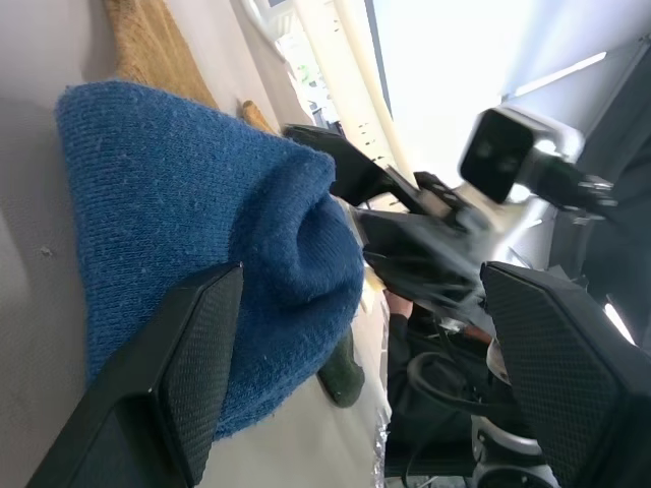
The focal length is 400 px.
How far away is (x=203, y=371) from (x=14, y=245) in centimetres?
4.5

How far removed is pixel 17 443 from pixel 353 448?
20.2cm

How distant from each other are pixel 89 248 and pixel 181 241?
0.063 feet

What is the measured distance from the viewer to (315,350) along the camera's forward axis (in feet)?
0.353

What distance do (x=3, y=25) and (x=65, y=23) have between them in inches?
1.06

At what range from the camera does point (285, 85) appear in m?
0.494

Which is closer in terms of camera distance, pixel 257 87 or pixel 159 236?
pixel 159 236

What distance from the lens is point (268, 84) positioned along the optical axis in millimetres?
396

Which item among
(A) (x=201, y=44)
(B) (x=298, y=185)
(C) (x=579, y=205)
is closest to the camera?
(B) (x=298, y=185)

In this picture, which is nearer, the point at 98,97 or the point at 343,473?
the point at 98,97

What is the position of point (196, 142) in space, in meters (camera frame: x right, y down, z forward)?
(-0.031, -0.024, 0.095)

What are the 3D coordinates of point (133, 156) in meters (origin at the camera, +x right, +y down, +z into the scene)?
(-0.042, -0.019, 0.086)

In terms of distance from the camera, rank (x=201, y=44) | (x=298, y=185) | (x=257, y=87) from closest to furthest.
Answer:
(x=298, y=185)
(x=201, y=44)
(x=257, y=87)

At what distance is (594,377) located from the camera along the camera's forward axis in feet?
0.200

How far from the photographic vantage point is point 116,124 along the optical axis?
3.34 inches

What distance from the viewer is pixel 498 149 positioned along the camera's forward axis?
0.196m

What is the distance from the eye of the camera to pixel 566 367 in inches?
2.65

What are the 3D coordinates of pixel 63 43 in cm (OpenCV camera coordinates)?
(-7.7, -5.9, 11.5)

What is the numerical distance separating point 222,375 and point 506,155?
0.552 feet

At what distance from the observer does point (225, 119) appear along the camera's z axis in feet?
0.340

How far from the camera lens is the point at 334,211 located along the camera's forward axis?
5.50 inches

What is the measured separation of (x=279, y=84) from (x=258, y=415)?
42.6 cm

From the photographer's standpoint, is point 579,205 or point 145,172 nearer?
point 145,172
